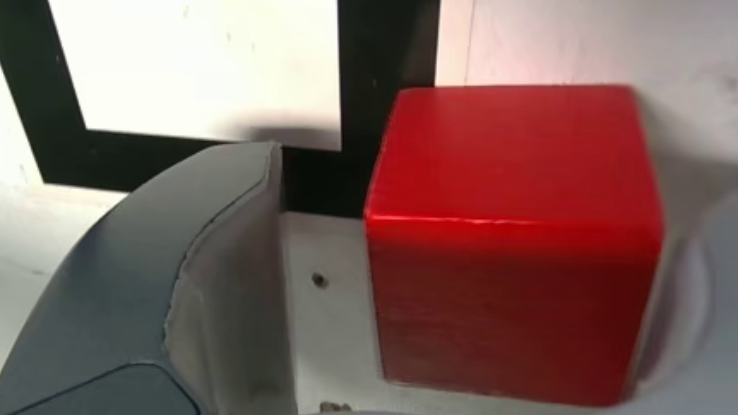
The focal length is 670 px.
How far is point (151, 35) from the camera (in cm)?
13.7
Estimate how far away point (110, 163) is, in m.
0.16
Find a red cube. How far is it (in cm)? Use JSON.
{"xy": [514, 242], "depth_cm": 9.3}
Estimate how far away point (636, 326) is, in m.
0.10
